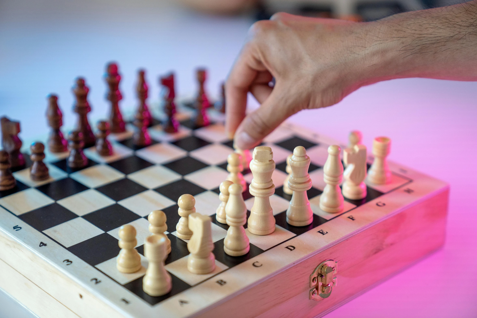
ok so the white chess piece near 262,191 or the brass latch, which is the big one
white chess piece
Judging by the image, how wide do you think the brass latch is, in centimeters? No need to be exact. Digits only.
2
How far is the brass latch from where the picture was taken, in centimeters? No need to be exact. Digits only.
64
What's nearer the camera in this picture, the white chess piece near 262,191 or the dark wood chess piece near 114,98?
white chess piece
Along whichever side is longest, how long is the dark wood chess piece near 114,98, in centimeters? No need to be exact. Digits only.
8
